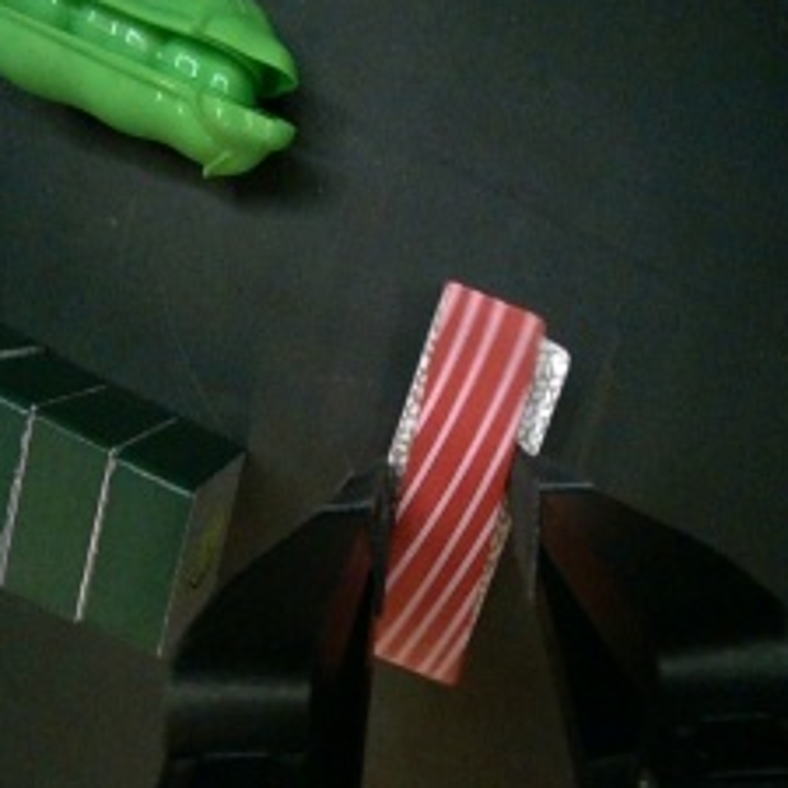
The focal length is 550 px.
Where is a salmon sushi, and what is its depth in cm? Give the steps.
Location: (460, 478)
Edge pixels: (389, 461), (501, 501)
Span in pixels = sqrt((501 - 389)**2 + (501 - 461)**2) = 119 px
Real span ~ 3.0 cm
Distance from the camera = focal length * real span / span in pixels = 550 * 3.0 / 119 = 13.9 cm
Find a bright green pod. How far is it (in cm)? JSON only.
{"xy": [148, 68], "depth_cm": 12.9}
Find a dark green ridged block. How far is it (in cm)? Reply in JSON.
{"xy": [96, 478], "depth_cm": 13.2}
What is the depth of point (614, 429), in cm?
16.3
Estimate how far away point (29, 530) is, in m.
0.133
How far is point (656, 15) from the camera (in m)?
0.151
